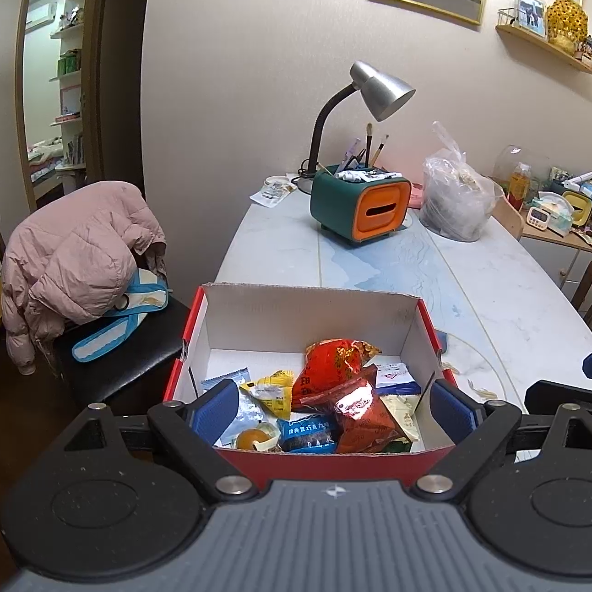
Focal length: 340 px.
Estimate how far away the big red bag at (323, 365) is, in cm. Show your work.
Real span: about 10.0 cm
Edges: (296, 380), (369, 343)
Span in the image = sqrt((369 - 296)^2 + (380 - 343)^2) = 82 px
Distance = focal length * real span / span in the image = 340 * 10.0 / 82 = 41.5 cm
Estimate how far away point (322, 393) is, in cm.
34.8
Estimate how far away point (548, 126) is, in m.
1.007
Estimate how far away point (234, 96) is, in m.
0.942
